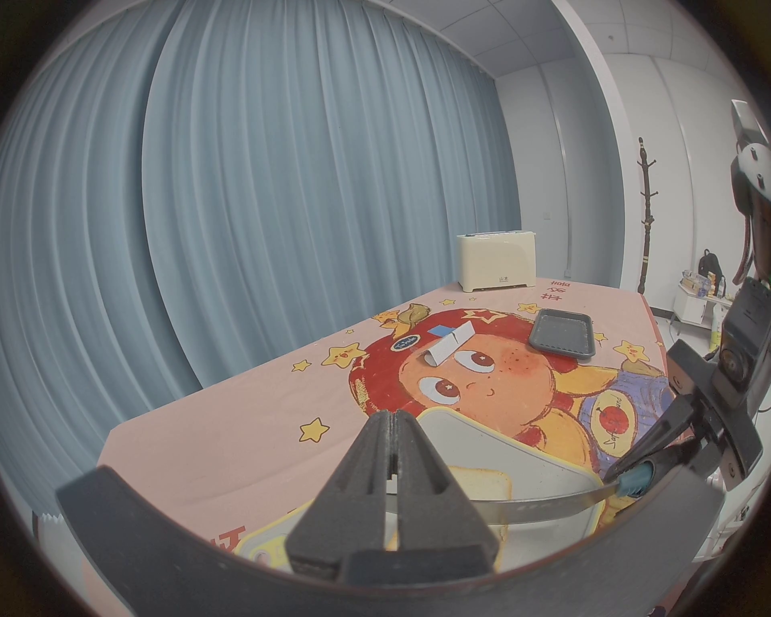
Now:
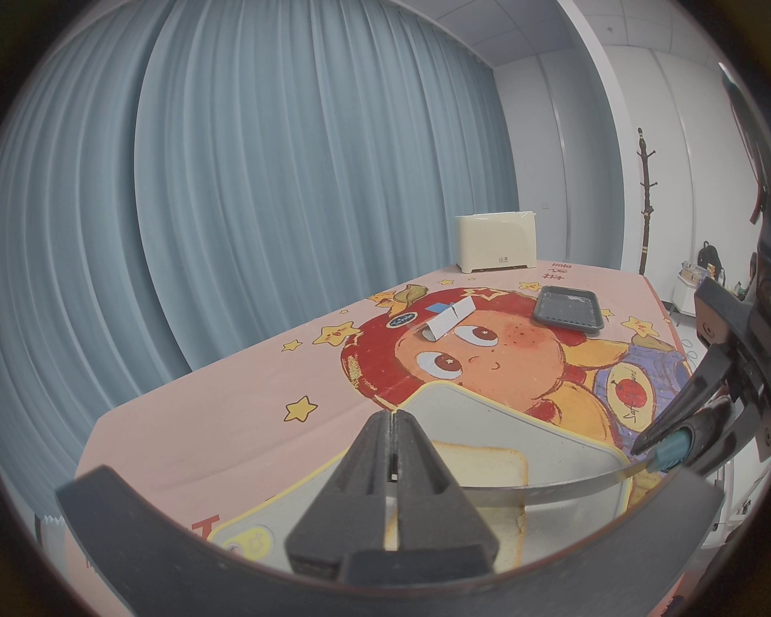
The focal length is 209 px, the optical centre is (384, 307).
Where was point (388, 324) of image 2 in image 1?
[392, 347]
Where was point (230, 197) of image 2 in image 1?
[237, 211]
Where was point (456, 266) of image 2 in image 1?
[458, 284]
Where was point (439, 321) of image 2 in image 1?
[440, 345]
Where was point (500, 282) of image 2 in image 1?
[499, 302]
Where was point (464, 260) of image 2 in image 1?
[465, 280]
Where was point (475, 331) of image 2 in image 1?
[473, 357]
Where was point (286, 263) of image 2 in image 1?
[291, 277]
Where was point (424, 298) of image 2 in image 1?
[426, 319]
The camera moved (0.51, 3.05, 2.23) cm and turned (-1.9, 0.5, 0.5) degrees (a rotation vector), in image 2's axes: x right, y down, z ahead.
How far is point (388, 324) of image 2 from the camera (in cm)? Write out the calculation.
In image 1: (392, 347)
Lens distortion: small
Without the rotation = (392, 347) rotated by (1.9, -0.5, -0.5) degrees = (390, 340)
Shift in y = 340 − 324 = 16 px
Pixels from centre = 340 − 307 = 33 px
Depth = (focal length × move down − pixels from centre × move ahead) / shift = (209 × 3.05 − 33 × 2.23) / 16 = (637.45 − 73.59) / 16 = 563.86 / 16 = 35.2 cm
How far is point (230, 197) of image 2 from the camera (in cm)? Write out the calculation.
In image 1: (237, 211)
Lens distortion: too large to triangulate
Depth by eye ≈ 63.5 cm
